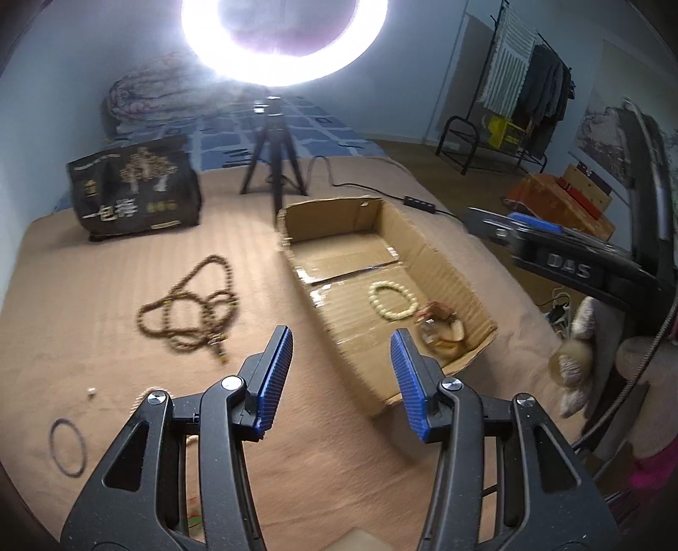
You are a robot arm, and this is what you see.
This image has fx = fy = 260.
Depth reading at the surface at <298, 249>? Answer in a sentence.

The camera's distance to the surface at <298, 249> comes out to 35.6 centimetres.

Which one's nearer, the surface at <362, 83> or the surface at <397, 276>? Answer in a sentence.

Of the surface at <362, 83> and the surface at <397, 276>, the camera is closer to the surface at <397, 276>.

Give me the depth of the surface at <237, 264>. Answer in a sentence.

The distance between the lens and the surface at <237, 264> is 32.9 centimetres.

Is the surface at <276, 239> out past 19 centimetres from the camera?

Yes.

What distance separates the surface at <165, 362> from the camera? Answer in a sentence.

In this image, the depth of the surface at <165, 362> is roughly 21.7 centimetres.

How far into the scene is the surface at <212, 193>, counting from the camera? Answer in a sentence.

Along the camera's viewing axis, the surface at <212, 193> is 43.7 centimetres out.

